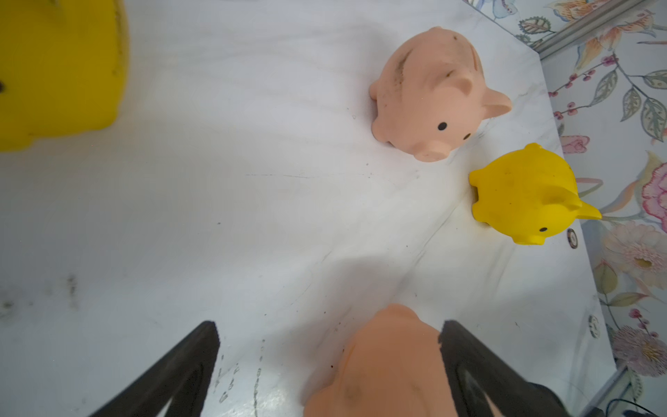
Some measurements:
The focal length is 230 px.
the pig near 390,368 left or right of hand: right
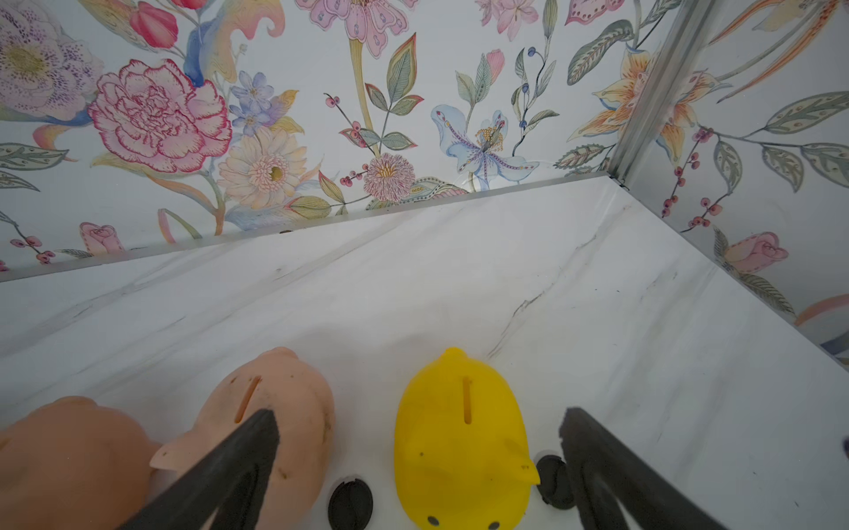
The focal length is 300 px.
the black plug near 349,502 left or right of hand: left
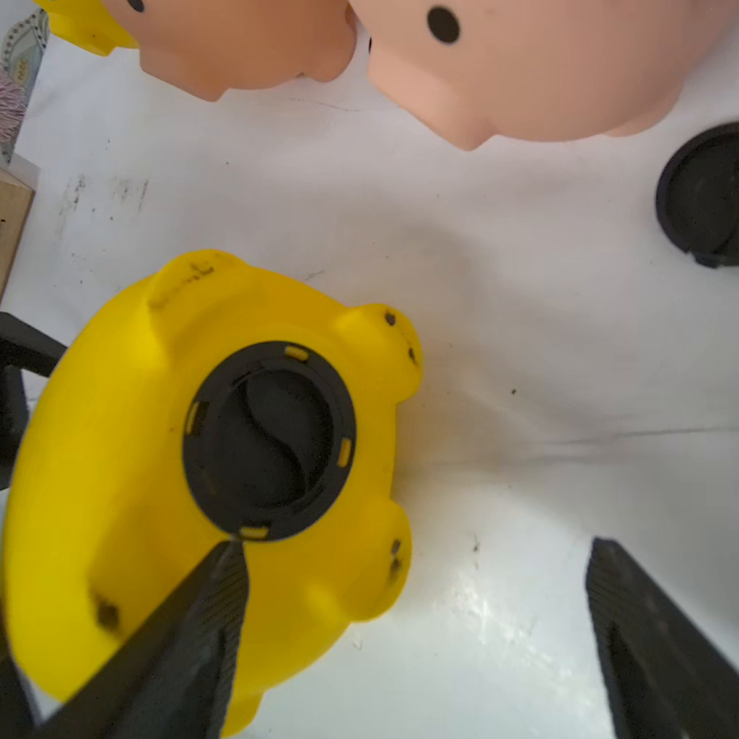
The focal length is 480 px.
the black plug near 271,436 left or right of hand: left
